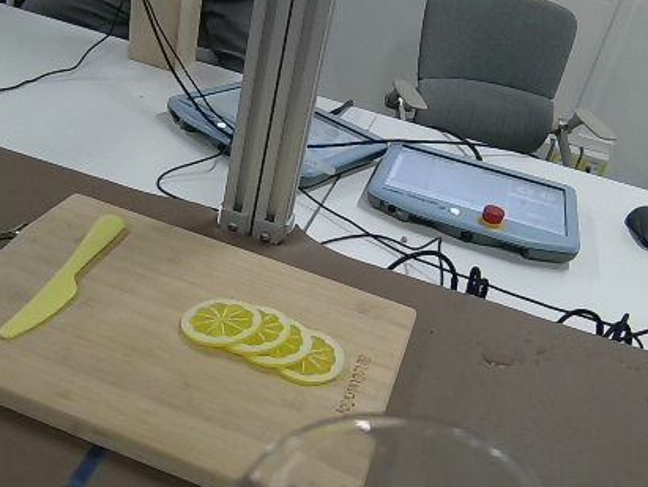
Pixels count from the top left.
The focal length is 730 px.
How far back from the lens is point <475, 117>? A rough figure will do. About 79 inches
what depth is point <551, 445> at
A rough figure will do. About 21 inches
Give the 3D distance separating point <551, 445> and point <405, 323>. A rough figure will do. About 6 inches
How far away from the viewer does point <92, 446> sit? A rough figure will do. About 18 inches
Which is the closer of the two, point <405, 323> or point <54, 456>? Point <54, 456>
If I drew a straight line from point <328, 473> to point <475, 117>, how long would it be? A rough figure will do. About 77 inches
Note to self: check how much farther point <111, 156> is from the camera than point <328, 473>. A rough figure will do. About 33 inches
